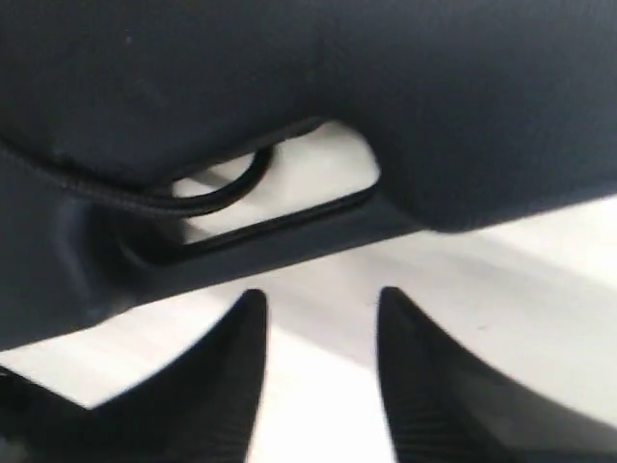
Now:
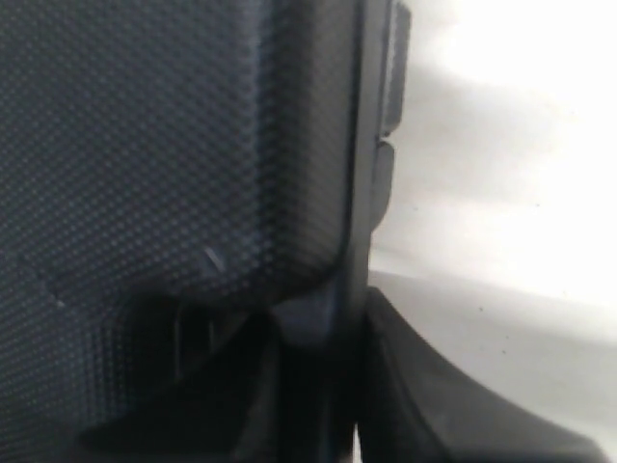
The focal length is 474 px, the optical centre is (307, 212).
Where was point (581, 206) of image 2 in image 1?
out of view
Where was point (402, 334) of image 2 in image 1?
on the gripper
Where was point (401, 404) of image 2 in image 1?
on the gripper
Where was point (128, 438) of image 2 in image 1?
on the gripper
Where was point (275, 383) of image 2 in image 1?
on the gripper
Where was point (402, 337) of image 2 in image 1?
on the gripper
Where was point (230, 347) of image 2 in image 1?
on the gripper
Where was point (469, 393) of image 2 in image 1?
on the gripper
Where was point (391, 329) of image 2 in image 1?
on the gripper
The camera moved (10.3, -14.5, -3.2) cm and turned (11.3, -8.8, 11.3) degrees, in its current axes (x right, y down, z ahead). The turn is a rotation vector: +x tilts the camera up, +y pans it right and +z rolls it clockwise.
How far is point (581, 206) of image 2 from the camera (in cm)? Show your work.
Match in image 1: out of view, so can't triangulate
Estimated depth: about 12.2 cm
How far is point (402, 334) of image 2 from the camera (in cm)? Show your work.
Match in image 1: it moves with the camera, so can't triangulate
Estimated depth: about 9.1 cm
